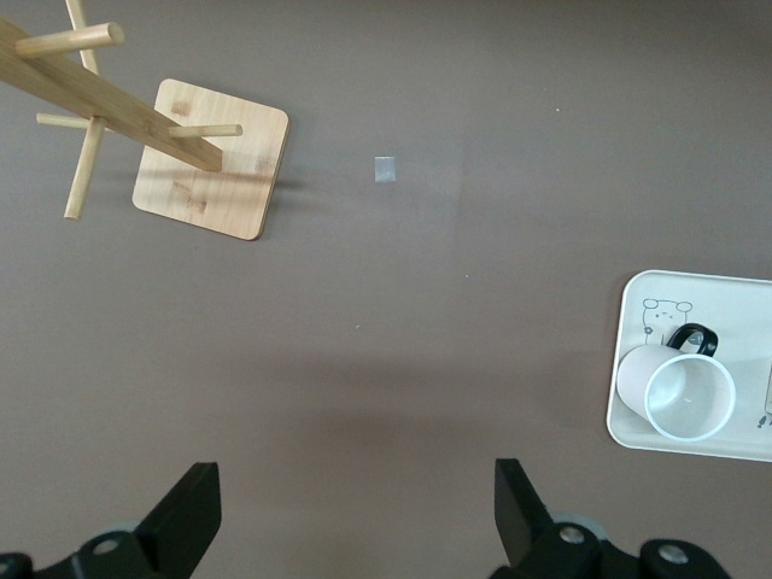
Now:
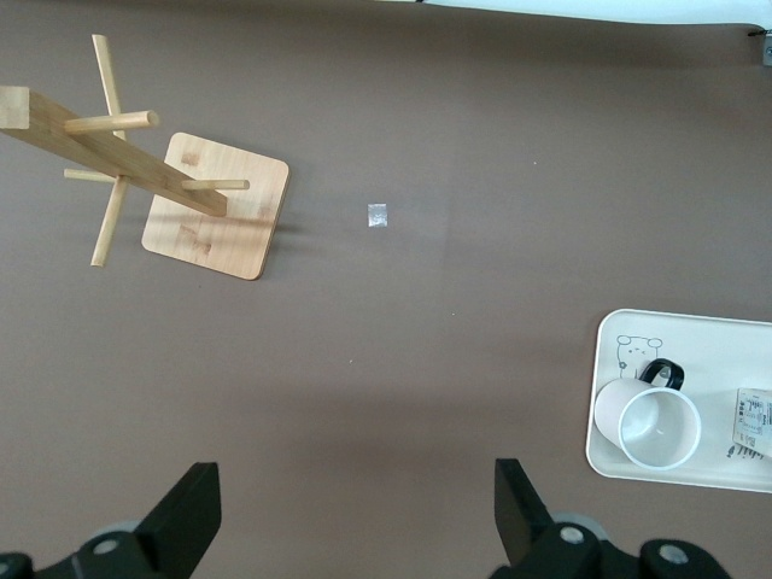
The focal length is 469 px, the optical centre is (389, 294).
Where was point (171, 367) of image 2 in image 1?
[168, 333]
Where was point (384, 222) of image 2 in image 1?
[392, 176]
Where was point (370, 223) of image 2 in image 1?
[377, 178]
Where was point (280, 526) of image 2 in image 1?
[285, 497]
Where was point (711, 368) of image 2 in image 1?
[744, 334]
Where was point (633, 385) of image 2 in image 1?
[660, 352]
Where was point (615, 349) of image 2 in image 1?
[641, 313]
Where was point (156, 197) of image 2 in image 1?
[145, 149]
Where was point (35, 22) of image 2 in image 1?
out of view
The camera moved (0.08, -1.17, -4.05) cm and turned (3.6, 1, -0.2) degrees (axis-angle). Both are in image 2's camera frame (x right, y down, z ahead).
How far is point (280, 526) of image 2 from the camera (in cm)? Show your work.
Match in image 1: (285, 497)
Lens distortion: small
Without the rotation = (285, 497) rotated by (-3.6, -1, 0.2) degrees = (272, 534)
Disparity in x = 272 − 280 = -8 px, too small to triangulate
Estimated depth ≈ 61.7 cm
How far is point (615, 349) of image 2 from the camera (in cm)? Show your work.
Match in image 1: (641, 313)
Lens distortion: small
Without the rotation = (641, 313) rotated by (-3.6, -1, 0.2) degrees = (632, 343)
Disparity in x = 632 − 615 = 17 px
Pixels from centre = 632 − 389 = 243 px
Depth = (focal length × move right − pixels from centre × move ahead) / disparity = (469 × 0.08 − 243 × (-4.05)) / 17 = (37.52 − (-984.15)) / 17 = 1021.67 / 17 = 60.1 cm
